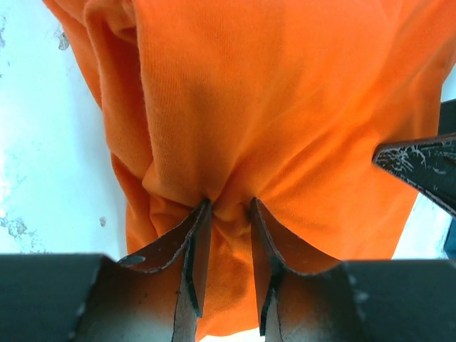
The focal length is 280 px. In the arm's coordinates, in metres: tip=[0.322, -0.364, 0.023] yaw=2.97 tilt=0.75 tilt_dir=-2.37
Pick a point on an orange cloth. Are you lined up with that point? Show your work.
Orange cloth: pixel (233, 101)
Spot straight below the gripper: (228, 206)
Error right in the image ≈ -0.009 m
Error up in the image ≈ 0.055 m
Image right, in the arm's axes = (cos(yaw), sin(yaw)) = (cos(2.97), sin(2.97)) = (-0.985, 0.171)
Image up, in the arm's axes = (-sin(yaw), cos(yaw)) = (-0.171, -0.985)
Move = error right × image right + error up × image up = -0.009 × (-0.985, 0.171) + 0.055 × (-0.171, -0.985) = (-0.001, -0.056) m
New position = tip + move = (0.322, -0.364) + (-0.001, -0.056) = (0.321, -0.420) m
Length of the move = √((-0.001)² + (-0.056)²) = 0.056 m
Lined up (within 0.02 m)? 0.056 ≥ 0.02, so no
